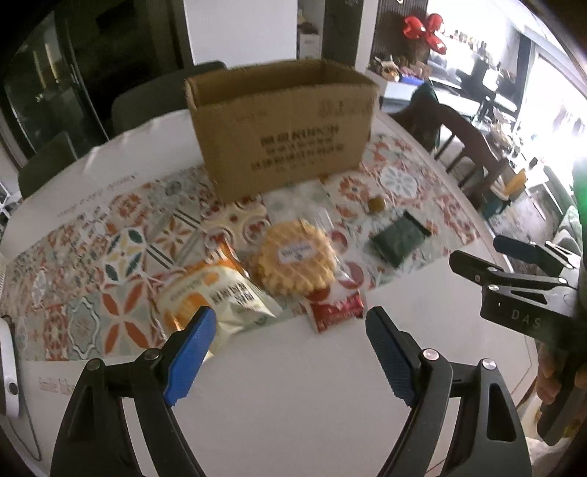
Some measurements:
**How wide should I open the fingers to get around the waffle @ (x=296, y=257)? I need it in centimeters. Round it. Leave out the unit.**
8

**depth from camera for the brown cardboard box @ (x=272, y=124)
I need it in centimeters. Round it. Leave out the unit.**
22

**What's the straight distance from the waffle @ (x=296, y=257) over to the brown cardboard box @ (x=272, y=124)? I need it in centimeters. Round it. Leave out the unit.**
15

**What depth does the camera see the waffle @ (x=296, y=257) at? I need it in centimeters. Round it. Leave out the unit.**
24

